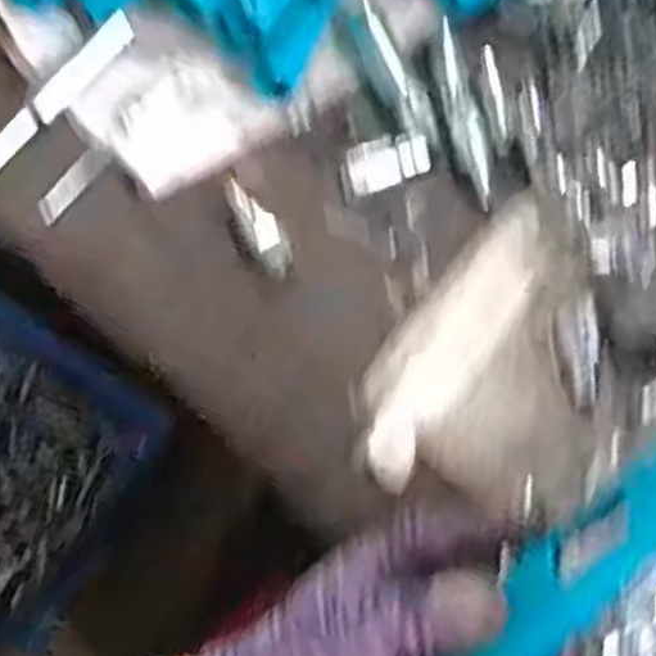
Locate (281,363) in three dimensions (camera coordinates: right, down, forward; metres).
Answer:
(-0.026, 0.019, 0.475)

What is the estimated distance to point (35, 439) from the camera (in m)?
1.009

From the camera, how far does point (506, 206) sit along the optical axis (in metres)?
0.512

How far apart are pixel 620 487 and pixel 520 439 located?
5.46 inches

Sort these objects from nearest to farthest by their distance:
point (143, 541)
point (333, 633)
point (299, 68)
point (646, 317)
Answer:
point (333, 633)
point (646, 317)
point (299, 68)
point (143, 541)

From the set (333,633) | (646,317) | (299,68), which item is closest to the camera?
(333,633)

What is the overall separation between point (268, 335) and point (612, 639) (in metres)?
0.221

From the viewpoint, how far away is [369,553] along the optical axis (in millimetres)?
351

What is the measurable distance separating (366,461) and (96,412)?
0.636 meters

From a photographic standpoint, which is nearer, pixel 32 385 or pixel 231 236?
pixel 231 236

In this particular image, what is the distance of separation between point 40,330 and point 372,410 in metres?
0.703

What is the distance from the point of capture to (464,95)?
53.4 cm

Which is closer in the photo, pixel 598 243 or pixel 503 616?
pixel 503 616

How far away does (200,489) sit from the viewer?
1016mm

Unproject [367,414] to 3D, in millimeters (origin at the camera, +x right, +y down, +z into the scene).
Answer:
(20, 45, 460)

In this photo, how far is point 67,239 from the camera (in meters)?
0.512

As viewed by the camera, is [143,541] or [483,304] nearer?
[483,304]

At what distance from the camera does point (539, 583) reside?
321mm

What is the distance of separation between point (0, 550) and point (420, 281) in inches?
26.78

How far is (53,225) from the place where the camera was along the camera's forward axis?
0.509 m

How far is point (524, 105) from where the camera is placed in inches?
20.86

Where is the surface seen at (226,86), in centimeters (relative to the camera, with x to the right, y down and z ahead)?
(-6.4, -15.1, 53.8)

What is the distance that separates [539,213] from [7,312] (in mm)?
752
